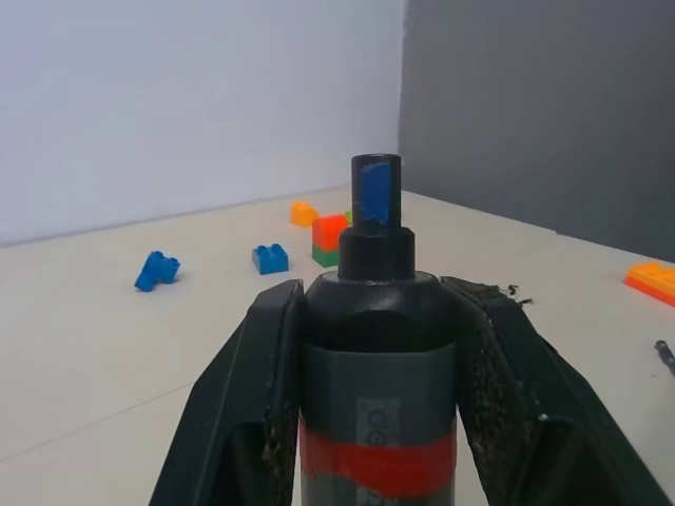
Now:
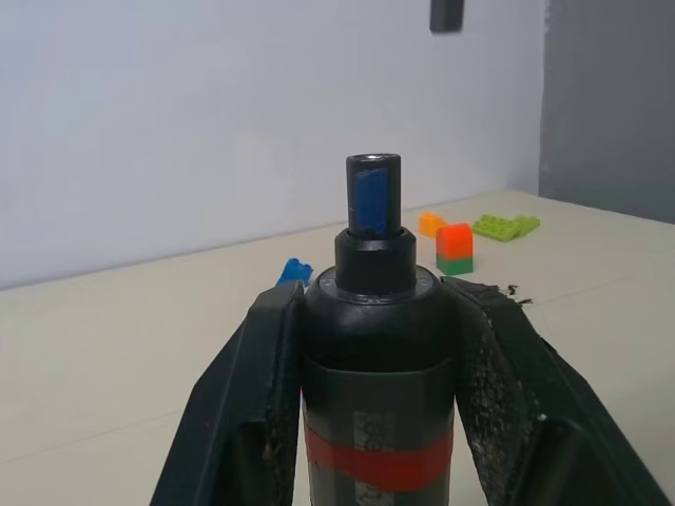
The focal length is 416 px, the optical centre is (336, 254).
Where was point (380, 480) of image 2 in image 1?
moved
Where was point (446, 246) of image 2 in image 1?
[323, 237]
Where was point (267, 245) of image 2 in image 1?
[119, 235]
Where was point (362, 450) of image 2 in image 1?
moved
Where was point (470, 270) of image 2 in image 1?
hidden
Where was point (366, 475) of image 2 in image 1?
moved
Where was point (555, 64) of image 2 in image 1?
[411, 67]
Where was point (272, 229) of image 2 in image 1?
[124, 217]
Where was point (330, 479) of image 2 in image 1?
on the gripper
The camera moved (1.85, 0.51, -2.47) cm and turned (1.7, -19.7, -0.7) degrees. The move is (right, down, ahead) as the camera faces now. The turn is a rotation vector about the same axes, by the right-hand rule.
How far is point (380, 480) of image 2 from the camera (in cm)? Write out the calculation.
Match in image 1: it moved, so can't triangulate
Depth ≈ 8.2 cm
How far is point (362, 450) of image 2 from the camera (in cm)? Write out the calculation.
Match in image 1: it moved, so can't triangulate
Depth ≈ 8.1 cm
